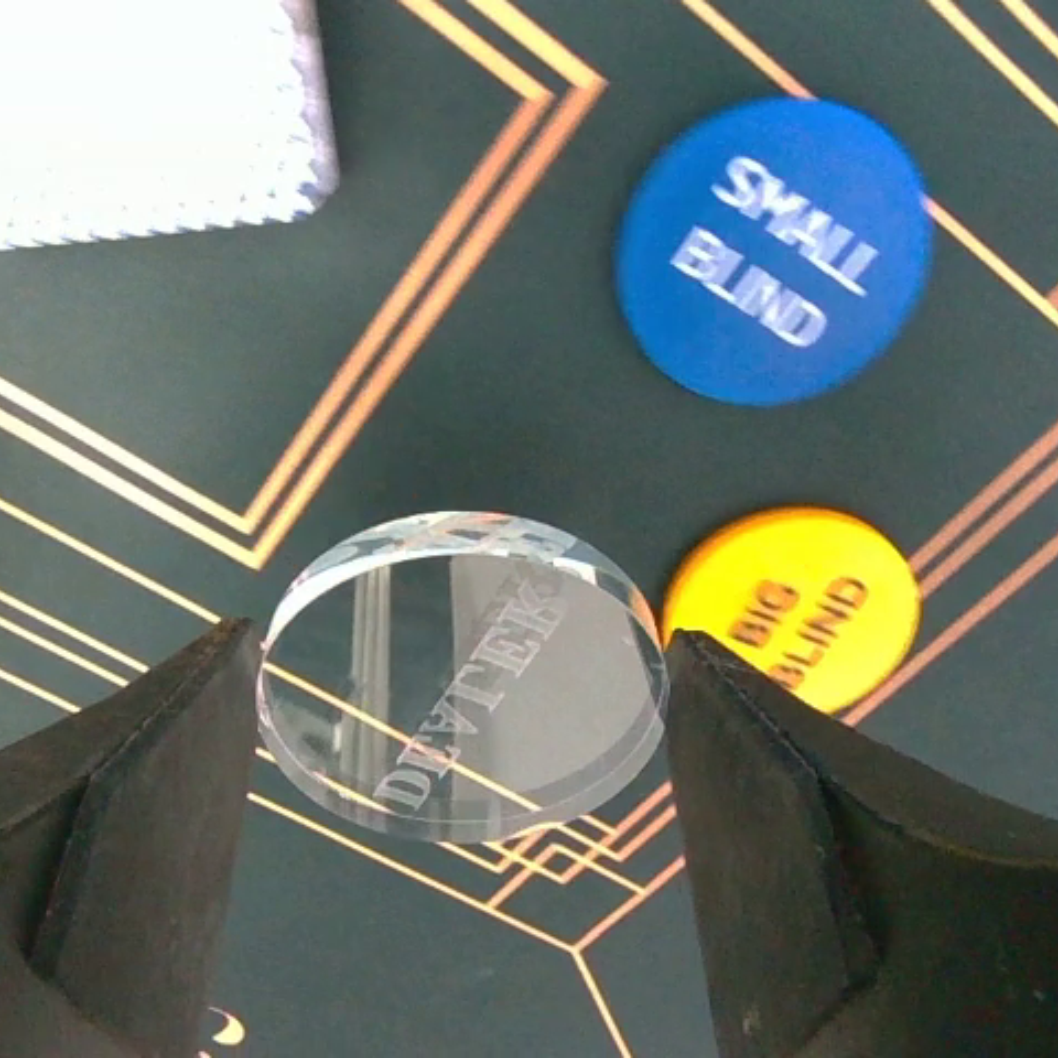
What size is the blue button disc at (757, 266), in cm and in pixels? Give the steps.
Physical size: about 4.8 cm
Edge pixels: (659, 365), (889, 135)
Size in the image = sqrt((889 - 659)^2 + (365 - 135)^2) = 325 px
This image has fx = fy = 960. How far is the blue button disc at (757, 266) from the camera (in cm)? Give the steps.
Depth = focal length * physical size / size in the image = 960 * 4.8 / 325 = 14.2 cm
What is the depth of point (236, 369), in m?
0.17
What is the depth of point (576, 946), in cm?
24.4
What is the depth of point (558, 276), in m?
0.16
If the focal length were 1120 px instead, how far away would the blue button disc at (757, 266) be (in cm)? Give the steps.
Depth = focal length * physical size / size in the image = 1120 * 4.8 / 325 = 16.5 cm
